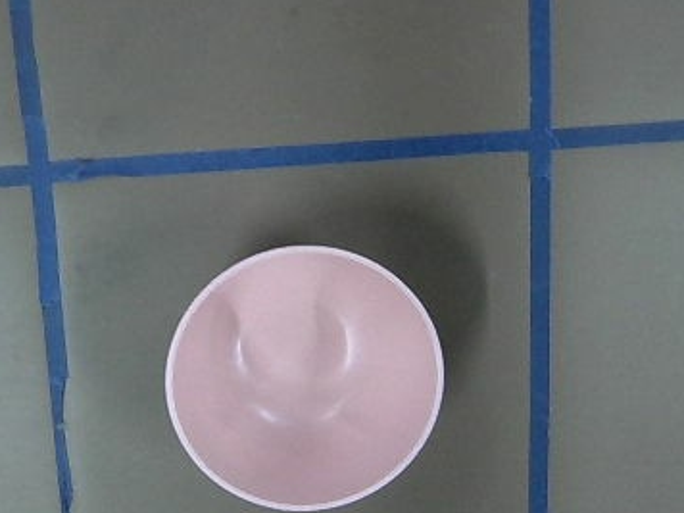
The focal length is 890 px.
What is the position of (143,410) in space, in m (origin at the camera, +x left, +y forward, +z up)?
(0.099, 0.436, -0.076)

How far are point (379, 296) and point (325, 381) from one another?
57 millimetres

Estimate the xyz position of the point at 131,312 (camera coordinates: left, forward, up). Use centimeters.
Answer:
(10.2, 42.5, -2.7)

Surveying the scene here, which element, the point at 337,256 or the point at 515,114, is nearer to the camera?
the point at 337,256

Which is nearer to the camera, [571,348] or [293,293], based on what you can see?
[293,293]

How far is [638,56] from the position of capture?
431mm

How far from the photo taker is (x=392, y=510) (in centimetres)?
46.4

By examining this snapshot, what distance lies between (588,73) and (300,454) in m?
0.224

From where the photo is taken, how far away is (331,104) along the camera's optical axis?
16.42 inches

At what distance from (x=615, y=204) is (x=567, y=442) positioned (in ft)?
0.402

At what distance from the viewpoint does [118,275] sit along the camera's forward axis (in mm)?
420

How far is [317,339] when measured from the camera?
437 mm

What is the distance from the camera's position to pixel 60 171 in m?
0.406

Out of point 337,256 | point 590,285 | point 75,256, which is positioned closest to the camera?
point 337,256

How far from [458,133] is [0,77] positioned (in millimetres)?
214

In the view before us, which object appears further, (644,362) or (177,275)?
(644,362)

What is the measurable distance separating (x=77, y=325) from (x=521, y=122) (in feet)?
0.764

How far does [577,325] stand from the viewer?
0.456 m

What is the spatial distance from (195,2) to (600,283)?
237mm

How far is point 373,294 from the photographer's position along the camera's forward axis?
0.414 m

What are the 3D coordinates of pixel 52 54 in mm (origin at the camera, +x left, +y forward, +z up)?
(132, 395, 92)

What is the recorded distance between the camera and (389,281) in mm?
387

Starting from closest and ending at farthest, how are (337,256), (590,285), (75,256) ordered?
(337,256)
(75,256)
(590,285)
